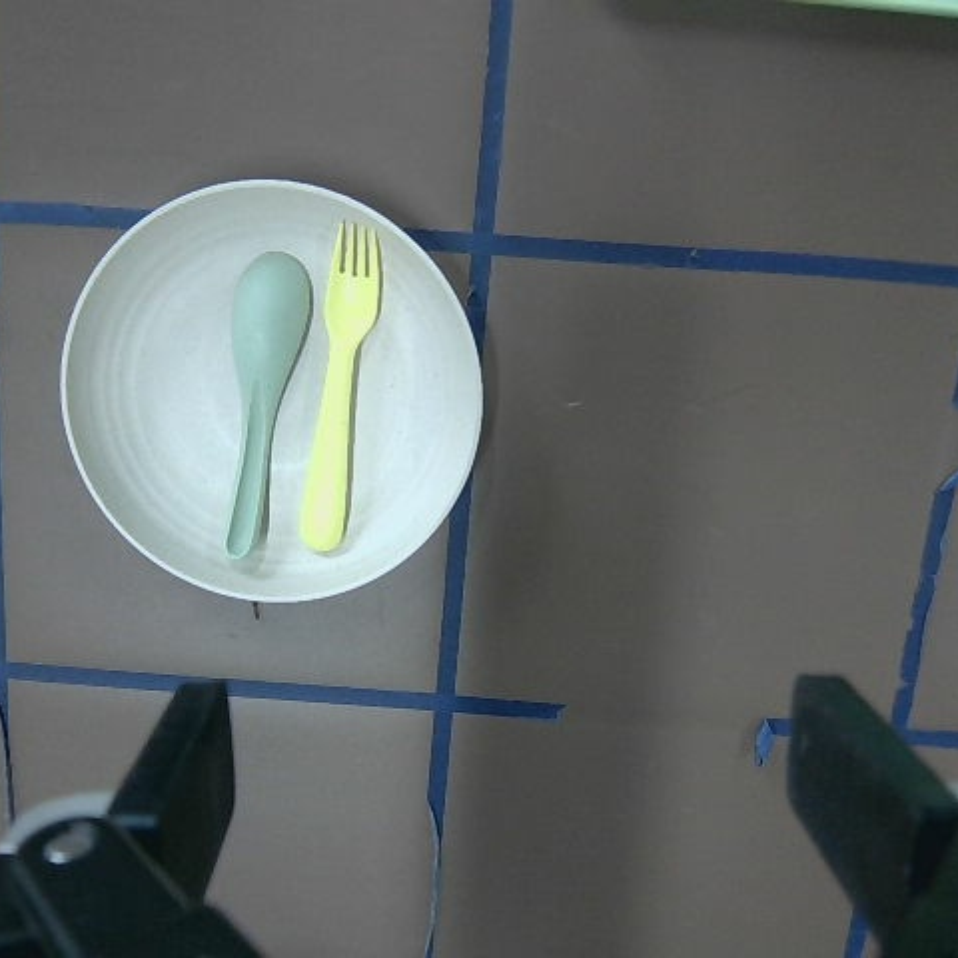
Quick one: lateral offset from the jaws to the spoon? Reply in plain English.
Answer:
The left/right displacement of the spoon relative to the tool tip is 9.7 centimetres to the left.
left/right + up/down from the gripper's centerline to the plate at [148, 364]
Reply in plain English.
Answer:
The planar move that aligns the end effector with the plate is 15.9 centimetres to the left and 3.1 centimetres up.
How much more must the gripper move forward for its fingers to be level with the spoon? Reply in plain English.
Answer:
Only counting the approach direction, the spoon is forward of the fingertip plane by 29.4 centimetres.
How much more must the gripper move forward for its fingers to be level with the plate? Reply in plain English.
Answer:
The remaining forward travel before the fingers are even with the plate is 29.9 centimetres.
